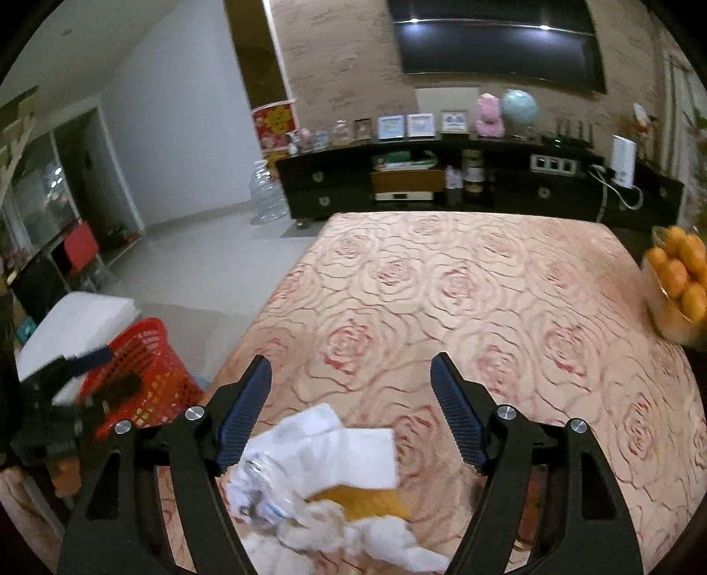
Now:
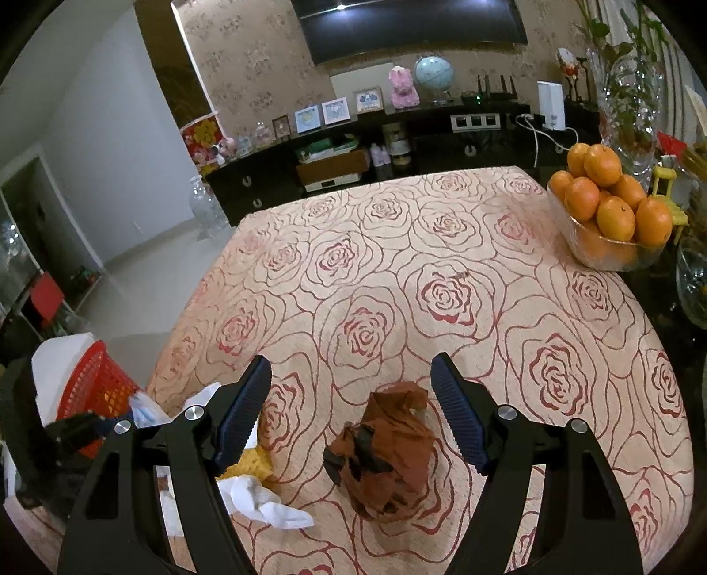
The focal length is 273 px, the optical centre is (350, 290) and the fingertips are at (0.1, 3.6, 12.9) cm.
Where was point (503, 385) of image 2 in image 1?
[606, 432]
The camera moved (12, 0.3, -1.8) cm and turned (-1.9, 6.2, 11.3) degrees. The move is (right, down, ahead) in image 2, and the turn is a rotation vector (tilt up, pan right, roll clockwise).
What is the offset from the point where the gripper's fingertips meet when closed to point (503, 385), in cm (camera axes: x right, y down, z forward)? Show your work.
In image 1: (606, 432)
Lens distortion: too large to triangulate
Depth by eye ~ 18.9 cm
Right of the camera ~ 12.6 cm
Down from the camera ~ 7.8 cm
From the fingertips = (right, down, depth) - fingertips = (12.6, 7.8, 18.9) - (0.1, 3.6, 12.9) = (12.5, 4.2, 6.0) cm
Would the fingertips close on that exact spot? no
